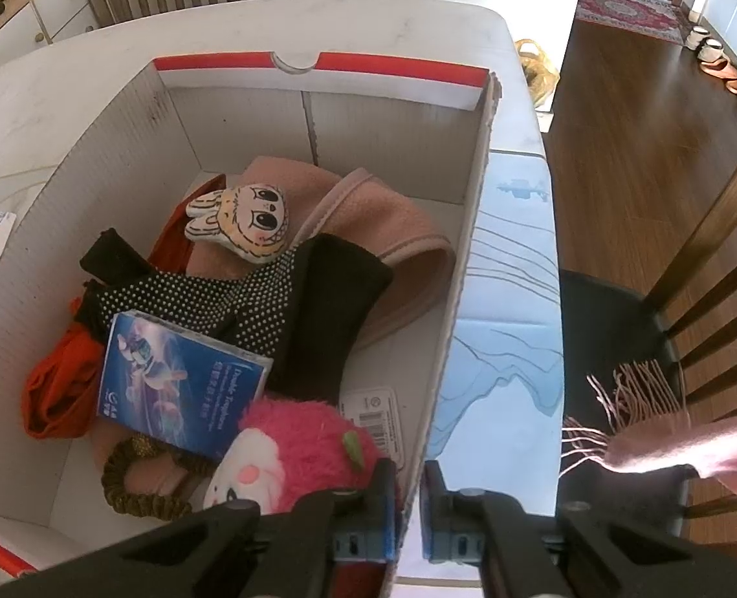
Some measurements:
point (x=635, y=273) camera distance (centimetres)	113
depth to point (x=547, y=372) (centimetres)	26
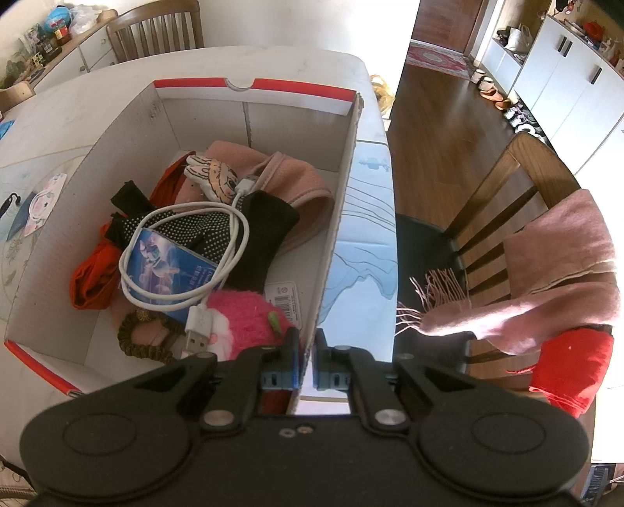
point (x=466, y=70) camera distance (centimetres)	188
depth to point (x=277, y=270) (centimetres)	26
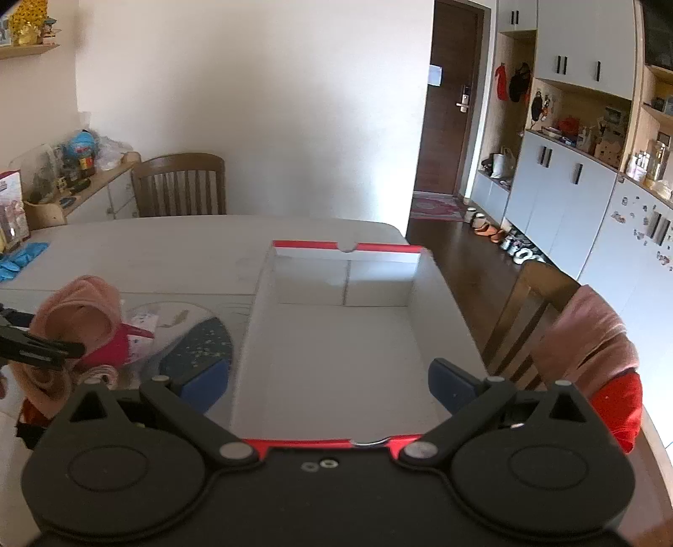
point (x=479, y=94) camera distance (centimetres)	234
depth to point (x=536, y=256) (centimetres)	202
